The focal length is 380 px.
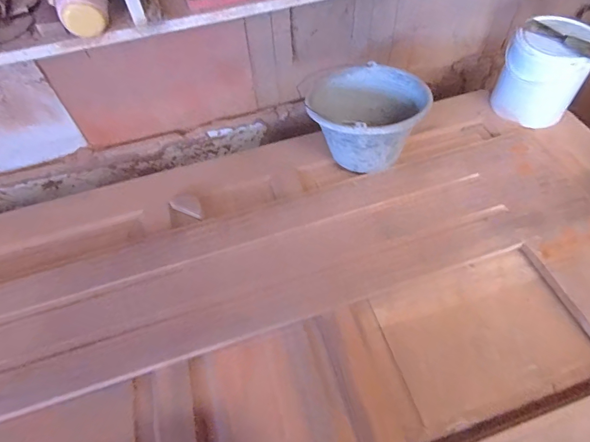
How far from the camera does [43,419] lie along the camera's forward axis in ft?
2.11

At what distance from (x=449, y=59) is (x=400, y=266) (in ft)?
2.58

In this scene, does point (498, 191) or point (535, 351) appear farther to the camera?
point (498, 191)

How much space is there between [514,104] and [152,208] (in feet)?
3.01

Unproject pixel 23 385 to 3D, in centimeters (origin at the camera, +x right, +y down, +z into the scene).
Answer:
(-46.1, 27.7, 67.3)

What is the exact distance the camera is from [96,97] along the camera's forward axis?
3.119 feet

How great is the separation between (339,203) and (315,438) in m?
0.44

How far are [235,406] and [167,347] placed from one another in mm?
165

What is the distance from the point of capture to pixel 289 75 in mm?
1031

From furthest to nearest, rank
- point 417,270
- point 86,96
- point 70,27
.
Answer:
point 86,96 → point 417,270 → point 70,27

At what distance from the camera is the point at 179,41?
93.3 centimetres

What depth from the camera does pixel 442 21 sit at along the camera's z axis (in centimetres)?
105.7

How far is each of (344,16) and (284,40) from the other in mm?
172

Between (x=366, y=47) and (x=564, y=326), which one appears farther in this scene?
(x=366, y=47)

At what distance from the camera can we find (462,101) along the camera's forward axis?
3.324ft

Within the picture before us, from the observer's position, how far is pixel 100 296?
0.74 metres

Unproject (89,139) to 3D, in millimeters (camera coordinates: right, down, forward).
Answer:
(-552, -220, 1022)

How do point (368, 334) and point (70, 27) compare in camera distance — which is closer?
point (70, 27)

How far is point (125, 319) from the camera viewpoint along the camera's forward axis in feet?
2.36

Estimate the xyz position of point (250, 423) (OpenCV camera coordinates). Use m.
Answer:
(-0.069, 0.315, 0.618)

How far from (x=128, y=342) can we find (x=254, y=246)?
0.28m

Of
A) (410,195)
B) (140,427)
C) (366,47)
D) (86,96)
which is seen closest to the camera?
(140,427)

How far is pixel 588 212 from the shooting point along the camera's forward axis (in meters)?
0.76
